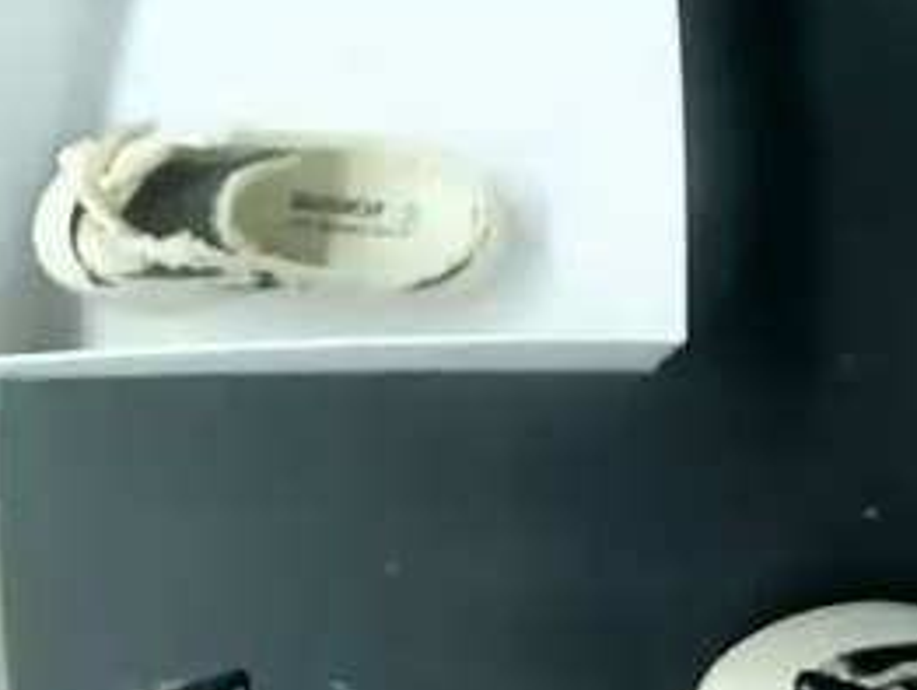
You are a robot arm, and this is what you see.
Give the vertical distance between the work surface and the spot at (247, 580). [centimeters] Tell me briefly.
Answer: The spot at (247, 580) is 0 cm above the work surface.
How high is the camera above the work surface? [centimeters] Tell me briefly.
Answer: The lens's height over the work surface is 36 cm.
